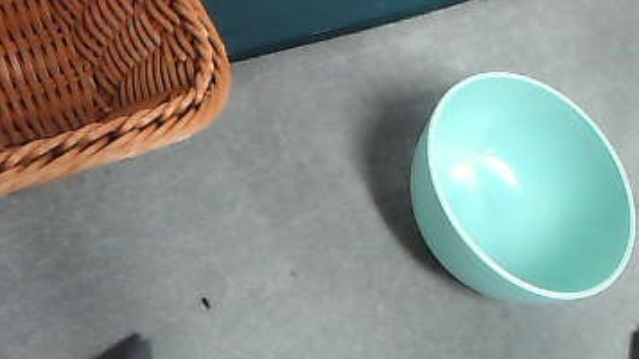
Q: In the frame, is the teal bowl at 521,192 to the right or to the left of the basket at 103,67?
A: Right
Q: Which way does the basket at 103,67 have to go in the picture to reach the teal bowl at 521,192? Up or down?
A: Down
